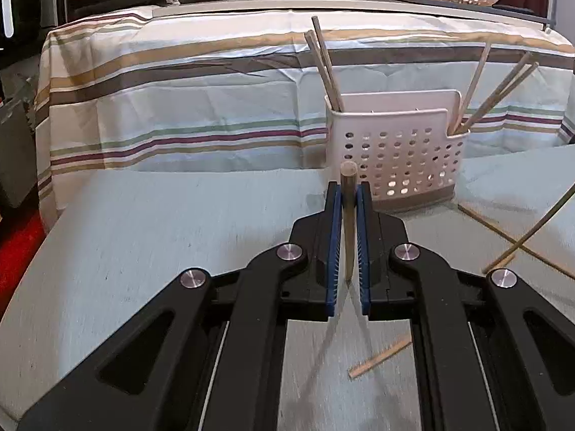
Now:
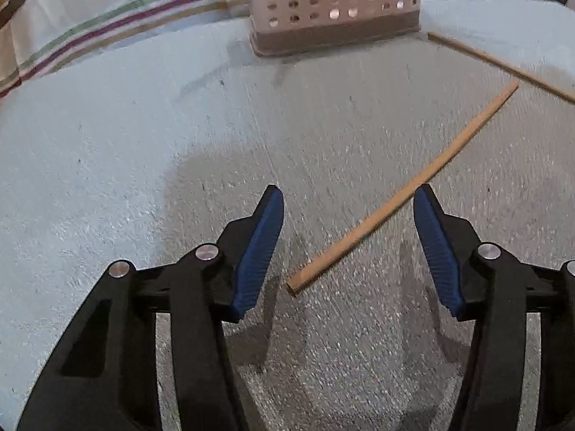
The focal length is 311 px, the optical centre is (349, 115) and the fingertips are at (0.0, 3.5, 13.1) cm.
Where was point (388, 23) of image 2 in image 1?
[430, 195]
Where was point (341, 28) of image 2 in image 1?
[394, 201]
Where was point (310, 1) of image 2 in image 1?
[374, 185]
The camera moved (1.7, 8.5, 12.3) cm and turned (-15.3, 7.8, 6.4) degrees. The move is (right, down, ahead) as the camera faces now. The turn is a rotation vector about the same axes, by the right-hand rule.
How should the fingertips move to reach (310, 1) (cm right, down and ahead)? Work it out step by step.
Match in image 1: (374, 185)
Lens distortion: too large to triangulate
Depth ≈ 27.2 cm
Right of the camera ≈ -3.5 cm
Down from the camera ≈ -10.5 cm
From the fingertips = (right, down, depth) − fingertips = (-3.5, -10.5, 27.2) − (0.0, 3.5, 13.1) = (-3.5, -14.0, 14.1) cm
If I closed now, would that point be between the fingertips? no
